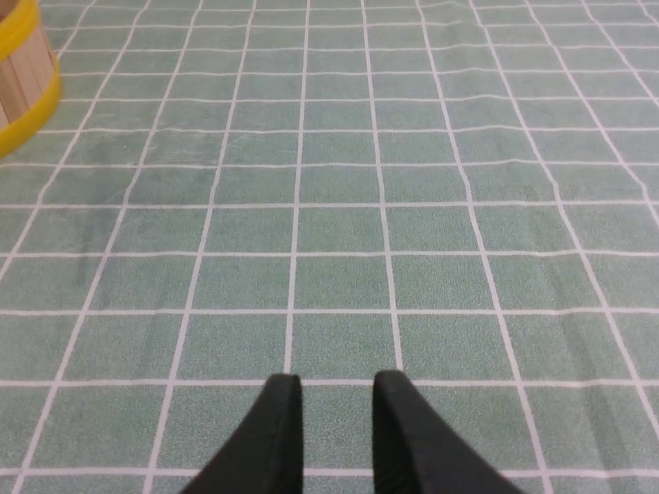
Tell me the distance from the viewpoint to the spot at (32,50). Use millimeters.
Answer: 403 millimeters
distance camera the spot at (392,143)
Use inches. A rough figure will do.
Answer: 16 inches
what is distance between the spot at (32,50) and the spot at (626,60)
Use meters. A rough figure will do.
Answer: 0.42 meters
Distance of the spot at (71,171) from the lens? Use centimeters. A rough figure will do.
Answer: 38 centimeters
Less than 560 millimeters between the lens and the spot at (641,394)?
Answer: Yes
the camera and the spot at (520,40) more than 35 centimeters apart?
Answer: Yes
